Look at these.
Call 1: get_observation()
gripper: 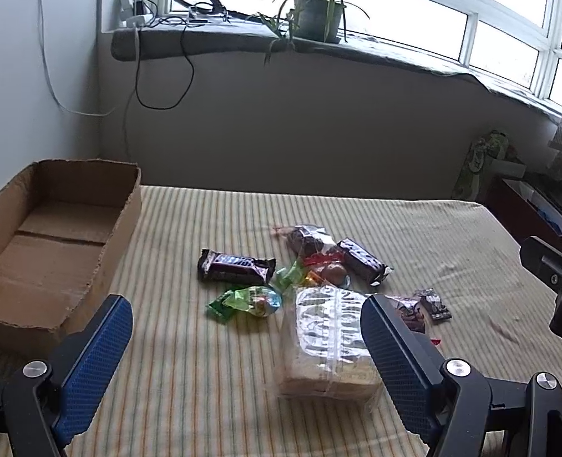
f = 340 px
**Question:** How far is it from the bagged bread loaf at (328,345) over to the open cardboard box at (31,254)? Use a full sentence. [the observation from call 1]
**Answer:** As the crow flies, the bagged bread loaf at (328,345) to the open cardboard box at (31,254) is 0.332 metres.

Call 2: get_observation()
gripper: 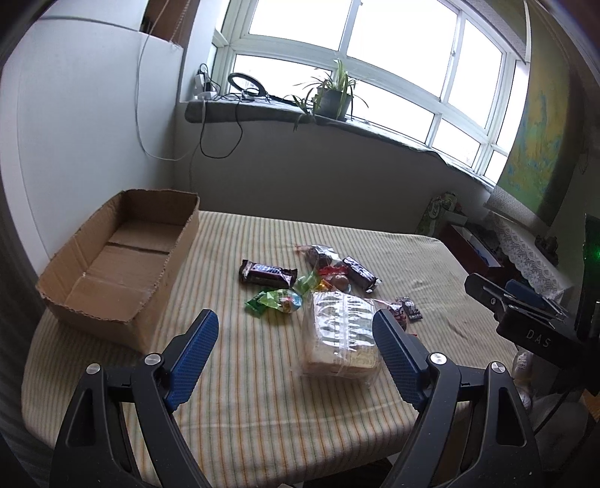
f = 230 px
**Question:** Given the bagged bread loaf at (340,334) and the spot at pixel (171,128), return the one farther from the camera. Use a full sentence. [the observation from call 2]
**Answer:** Of the bagged bread loaf at (340,334) and the spot at pixel (171,128), the one sitting further away is the spot at pixel (171,128).

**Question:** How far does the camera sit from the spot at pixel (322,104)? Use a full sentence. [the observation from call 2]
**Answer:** As far as I can tell, the spot at pixel (322,104) is 0.675 metres from the camera.

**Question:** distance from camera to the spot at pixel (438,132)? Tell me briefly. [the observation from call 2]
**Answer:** The spot at pixel (438,132) sits 1.424 metres from the camera.

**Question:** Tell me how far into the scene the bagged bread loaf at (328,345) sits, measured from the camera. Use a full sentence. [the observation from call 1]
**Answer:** Along the camera's viewing axis, the bagged bread loaf at (328,345) is 0.264 metres out.

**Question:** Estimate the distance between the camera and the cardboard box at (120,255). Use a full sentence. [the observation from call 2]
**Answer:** In camera coordinates, the cardboard box at (120,255) has a depth of 0.282 metres.

